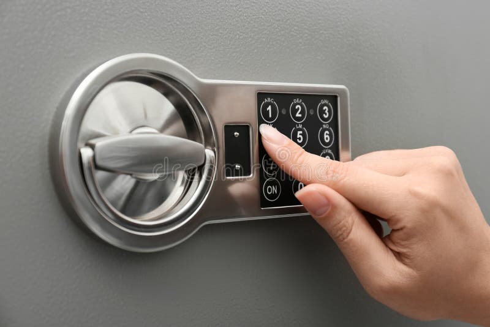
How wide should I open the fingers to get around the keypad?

approximately 2.2 in

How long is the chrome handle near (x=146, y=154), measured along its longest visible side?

approximately 2.4 in

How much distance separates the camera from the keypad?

approximately 14.9 in

